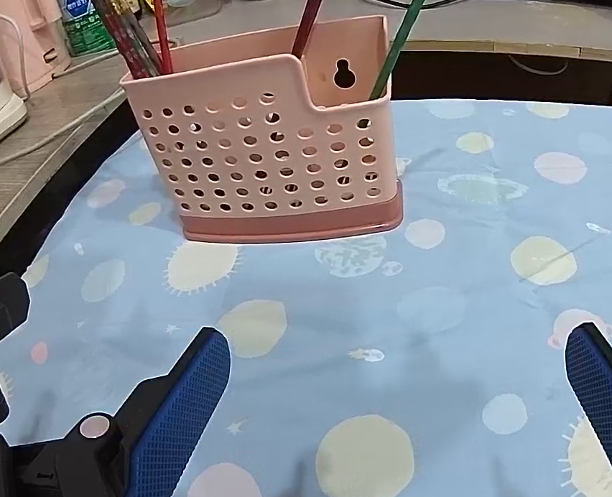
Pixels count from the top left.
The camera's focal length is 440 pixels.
The image puts the spot at pixel (564, 67) at a depth of 53cm.
Straight-line distance, the spot at pixel (383, 164) to the spot at pixel (425, 7): 44cm.
The z-distance from the camera to the spot at pixel (110, 449) is 7cm.
From where the picture was taken, the spot at pixel (383, 164) is about 30cm away.
The distance from the spot at pixel (444, 465) to the spot at pixel (564, 67) is 58cm.
From the lens, the spot at pixel (168, 103) is about 28cm away.
The depth of the spot at pixel (425, 7) is 59cm.
The camera's distance to the spot at pixel (121, 445) comes out to 8cm.
